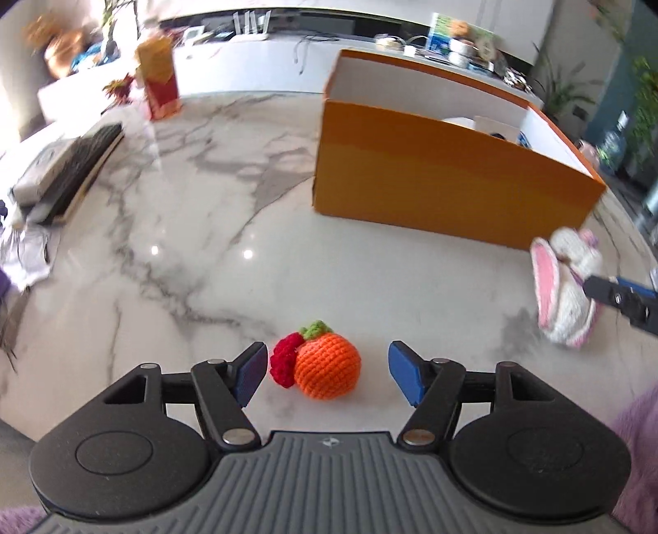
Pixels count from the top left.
Measured from the camera, the marble table @ (172, 229) sits behind the crocheted orange toy @ (327, 365) by 10 centimetres.
Looking through the camera, the drink carton @ (159, 82) is about 35 centimetres away.
The spot at (387, 130) has a depth from the camera of 21 centimetres.
Seen from the camera, the keyboard @ (82, 165) lies at a depth of 28 centimetres.
In camera coordinates, the spot at (300, 385) has a depth of 17 centimetres.
Along the camera's viewing axis, the spot at (450, 178) is 24 centimetres out.
